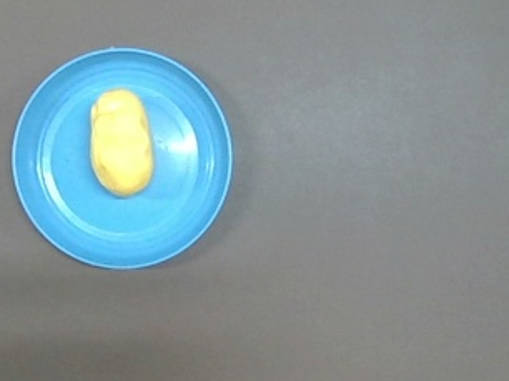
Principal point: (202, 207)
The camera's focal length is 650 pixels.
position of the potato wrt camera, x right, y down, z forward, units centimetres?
-7.0, -5.5, 55.0
